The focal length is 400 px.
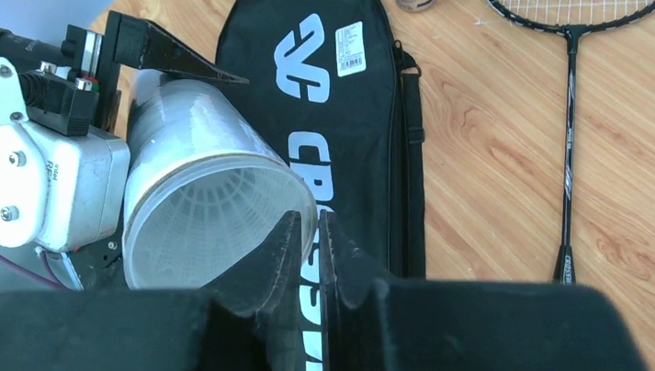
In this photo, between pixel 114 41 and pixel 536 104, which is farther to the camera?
pixel 536 104

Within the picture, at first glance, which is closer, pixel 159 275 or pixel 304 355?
pixel 159 275

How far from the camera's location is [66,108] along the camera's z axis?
12.4 centimetres

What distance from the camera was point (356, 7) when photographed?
17.74 inches

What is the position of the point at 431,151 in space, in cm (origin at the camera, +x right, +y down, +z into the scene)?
(10.8, -3.5, 41.8)

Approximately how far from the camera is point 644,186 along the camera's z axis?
362 mm

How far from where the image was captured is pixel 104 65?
0.548ft

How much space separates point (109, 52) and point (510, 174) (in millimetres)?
360

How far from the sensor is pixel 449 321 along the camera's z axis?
33 millimetres

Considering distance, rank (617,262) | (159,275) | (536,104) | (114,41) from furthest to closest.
(536,104) > (617,262) > (114,41) > (159,275)

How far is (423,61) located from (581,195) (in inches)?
8.08

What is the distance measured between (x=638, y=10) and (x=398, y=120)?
25.0 centimetres

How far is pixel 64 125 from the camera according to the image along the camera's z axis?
125 millimetres

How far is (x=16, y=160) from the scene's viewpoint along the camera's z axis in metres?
0.122

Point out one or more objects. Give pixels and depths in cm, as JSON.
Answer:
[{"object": "white tube", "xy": [199, 201], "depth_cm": 17.4}]

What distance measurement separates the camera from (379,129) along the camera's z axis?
41.7 cm

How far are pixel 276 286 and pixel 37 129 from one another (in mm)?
105

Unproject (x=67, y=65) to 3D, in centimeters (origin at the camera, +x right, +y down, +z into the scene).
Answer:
(-11.8, -5.4, 17.0)
